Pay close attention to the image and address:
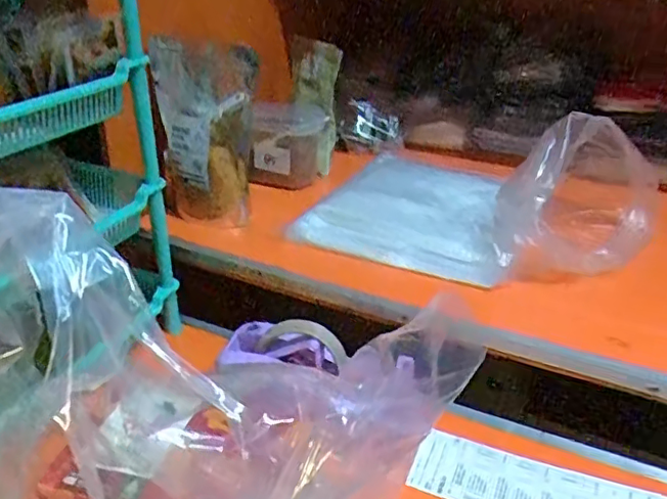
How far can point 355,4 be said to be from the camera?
1153 mm

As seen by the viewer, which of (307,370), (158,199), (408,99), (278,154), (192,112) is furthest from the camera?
(408,99)

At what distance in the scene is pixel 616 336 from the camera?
2.078 ft

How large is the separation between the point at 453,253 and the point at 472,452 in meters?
0.24

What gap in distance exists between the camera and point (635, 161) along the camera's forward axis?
82.5cm

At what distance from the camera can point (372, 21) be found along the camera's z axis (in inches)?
41.49

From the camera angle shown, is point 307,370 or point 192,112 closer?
point 307,370

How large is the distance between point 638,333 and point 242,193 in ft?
1.67

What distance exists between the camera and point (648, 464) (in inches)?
22.65

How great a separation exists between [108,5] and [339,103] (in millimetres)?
548

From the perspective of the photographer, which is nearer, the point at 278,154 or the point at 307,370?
the point at 307,370

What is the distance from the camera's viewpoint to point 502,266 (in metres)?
0.69

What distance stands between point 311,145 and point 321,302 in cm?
33.5

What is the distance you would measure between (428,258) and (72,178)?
43.9 cm

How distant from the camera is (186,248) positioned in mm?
762

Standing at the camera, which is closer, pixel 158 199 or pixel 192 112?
pixel 158 199

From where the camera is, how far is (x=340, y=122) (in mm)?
1082

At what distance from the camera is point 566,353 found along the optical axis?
584mm

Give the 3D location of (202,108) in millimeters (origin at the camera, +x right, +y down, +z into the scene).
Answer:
(-174, -187, 800)

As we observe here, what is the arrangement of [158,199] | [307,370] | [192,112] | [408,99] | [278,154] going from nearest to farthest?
[307,370], [158,199], [192,112], [278,154], [408,99]

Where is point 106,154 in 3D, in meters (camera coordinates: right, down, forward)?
(-0.283, -0.118, 0.752)

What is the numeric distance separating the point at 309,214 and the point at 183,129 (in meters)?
0.20

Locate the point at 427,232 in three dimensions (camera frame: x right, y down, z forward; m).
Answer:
(0.120, -0.022, 0.770)
